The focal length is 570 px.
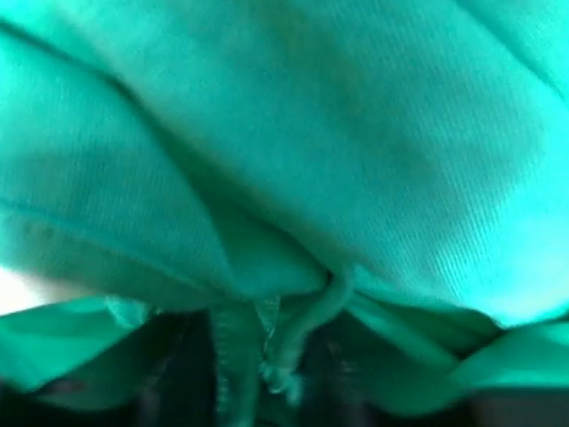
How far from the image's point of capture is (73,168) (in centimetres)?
7.6

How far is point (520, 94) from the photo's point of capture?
7.1cm

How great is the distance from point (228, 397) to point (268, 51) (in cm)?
6.9

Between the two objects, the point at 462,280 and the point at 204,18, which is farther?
the point at 462,280

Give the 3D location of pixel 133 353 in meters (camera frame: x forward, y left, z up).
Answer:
(0.088, 0.024, -0.022)

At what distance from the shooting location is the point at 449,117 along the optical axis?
7.2 cm

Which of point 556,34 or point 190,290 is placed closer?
point 556,34

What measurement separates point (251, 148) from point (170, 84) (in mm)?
13

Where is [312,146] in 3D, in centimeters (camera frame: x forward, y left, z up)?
(7.4, -0.3, 0.9)

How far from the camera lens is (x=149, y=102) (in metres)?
0.073

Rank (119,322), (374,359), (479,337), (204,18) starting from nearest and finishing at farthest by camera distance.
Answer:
(204,18) → (374,359) → (119,322) → (479,337)

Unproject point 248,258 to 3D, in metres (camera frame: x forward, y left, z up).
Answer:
(0.089, 0.006, -0.007)

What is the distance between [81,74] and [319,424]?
0.200ft

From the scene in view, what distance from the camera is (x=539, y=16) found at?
0.224ft

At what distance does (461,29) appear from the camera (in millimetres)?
67

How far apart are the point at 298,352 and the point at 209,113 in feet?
0.165

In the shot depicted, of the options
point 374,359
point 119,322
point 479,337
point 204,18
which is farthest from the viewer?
point 479,337

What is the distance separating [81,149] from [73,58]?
0.47 inches

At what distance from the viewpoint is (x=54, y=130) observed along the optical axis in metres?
0.073

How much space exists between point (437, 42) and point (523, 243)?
35 mm

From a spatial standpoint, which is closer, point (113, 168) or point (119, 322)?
point (113, 168)

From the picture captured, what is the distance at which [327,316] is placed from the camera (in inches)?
4.05

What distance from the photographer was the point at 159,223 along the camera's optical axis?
0.082 meters
